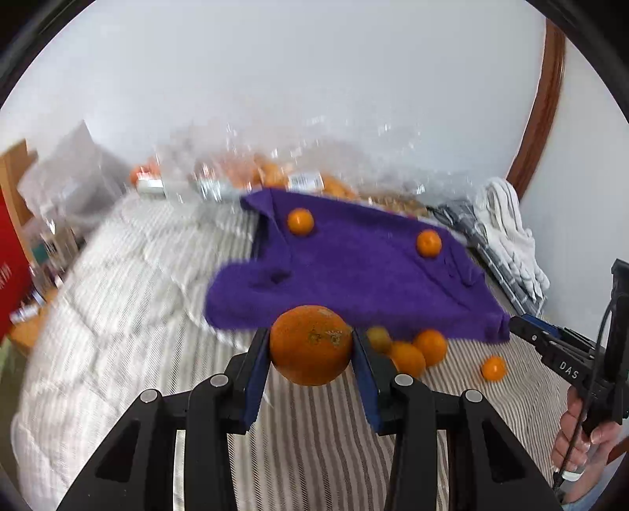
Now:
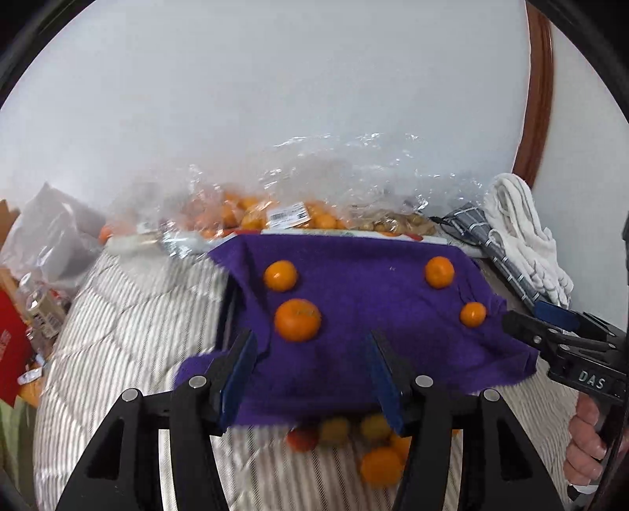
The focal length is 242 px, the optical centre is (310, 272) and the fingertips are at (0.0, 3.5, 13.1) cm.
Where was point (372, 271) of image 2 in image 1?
[373, 234]
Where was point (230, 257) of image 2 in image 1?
[259, 199]
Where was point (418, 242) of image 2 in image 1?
[413, 220]
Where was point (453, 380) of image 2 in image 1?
[435, 324]
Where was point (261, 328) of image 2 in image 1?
[284, 255]
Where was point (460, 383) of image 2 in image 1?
[440, 327]
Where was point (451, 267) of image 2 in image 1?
[439, 240]
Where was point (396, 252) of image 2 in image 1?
[395, 222]
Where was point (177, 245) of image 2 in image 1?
[210, 189]
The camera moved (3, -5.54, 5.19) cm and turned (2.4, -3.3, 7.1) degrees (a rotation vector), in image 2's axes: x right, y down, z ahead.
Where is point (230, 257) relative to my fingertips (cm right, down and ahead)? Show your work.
In image 1: (259, 199)
Lens distortion: small
With the camera's turn undone = (259, 199) rotated by (-2.4, 3.3, -7.1) degrees = (266, 216)
Shift in y = 216 − 257 = -41 px
Pixels from centre = 216 − 272 = -56 px
Depth = (focal length × move down − pixels from centre × move ahead) / shift = (242 × (-5.54) − (-56) × 5.19) / (-41) = (-1340.68 − (-290.64)) / (-41) = -1050.04 / (-41) = 25.6 cm
Right of the camera ≈ -8.8 cm
Down from the camera ≈ -1.7 cm
From the fingertips = (right, down, depth) − fingertips = (-8.8, -1.7, 25.6) − (0.0, 3.5, 13.1) = (-8.8, -5.2, 12.5) cm
Between the fingers? no
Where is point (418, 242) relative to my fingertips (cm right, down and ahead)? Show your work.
In image 1: (413, 220)
Lens distortion: too large to triangulate
Depth by eye ≈ 31.9 cm
Right of the camera ≈ 15.4 cm
Down from the camera ≈ -4.3 cm
From the fingertips = (right, down, depth) − fingertips = (15.4, -4.3, 31.9) − (0.0, 3.5, 13.1) = (15.4, -7.8, 18.8) cm
Between the fingers? no
